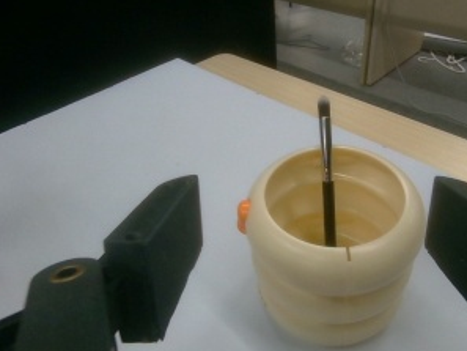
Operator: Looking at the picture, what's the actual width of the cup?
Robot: roughly 108 mm
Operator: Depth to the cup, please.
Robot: It's 167 mm away.
